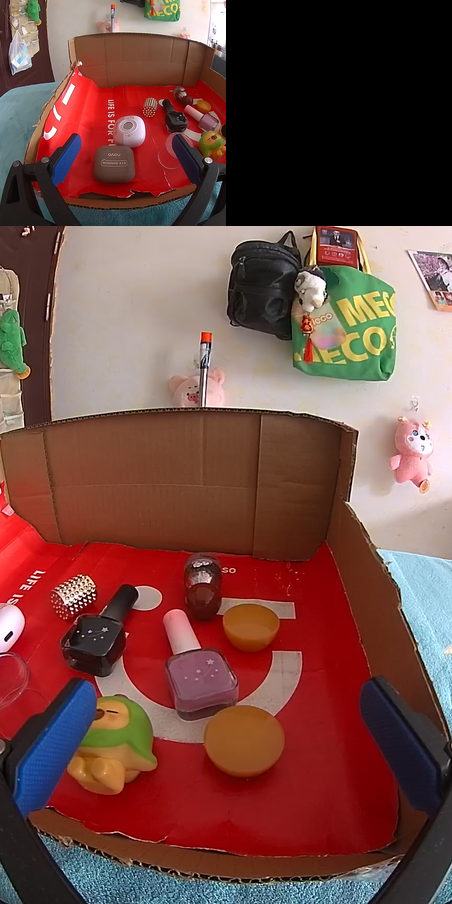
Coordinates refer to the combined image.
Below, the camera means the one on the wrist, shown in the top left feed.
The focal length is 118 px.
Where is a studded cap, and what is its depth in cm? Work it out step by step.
Position in the image: (149, 107)
Endpoints: (147, 117), (152, 97)
Size in the image = √((152 − 147)² + (117 − 97)²) = 21 px
Physical size ≈ 3.7 cm
Depth = focal length × physical size ÷ size in the image = 118 × 3.7 ÷ 21 = 20.8 cm
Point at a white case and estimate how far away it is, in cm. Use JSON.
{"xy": [129, 131], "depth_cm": 15.3}
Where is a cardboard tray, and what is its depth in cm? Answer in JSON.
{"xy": [138, 64], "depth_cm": 27.4}
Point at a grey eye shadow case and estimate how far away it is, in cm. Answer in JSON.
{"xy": [114, 164], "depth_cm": 12.1}
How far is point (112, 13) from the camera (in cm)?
75.9
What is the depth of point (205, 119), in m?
0.181
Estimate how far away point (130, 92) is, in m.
0.271
